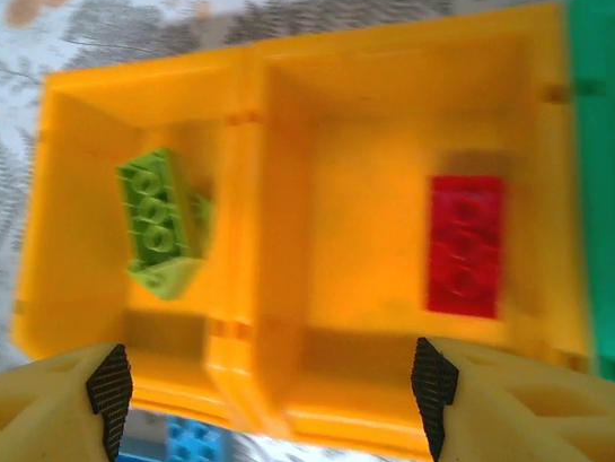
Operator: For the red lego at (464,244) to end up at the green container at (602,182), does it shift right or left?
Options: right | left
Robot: right
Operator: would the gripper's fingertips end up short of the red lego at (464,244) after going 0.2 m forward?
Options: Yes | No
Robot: No
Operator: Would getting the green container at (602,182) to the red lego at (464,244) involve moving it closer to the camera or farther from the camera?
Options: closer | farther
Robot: farther
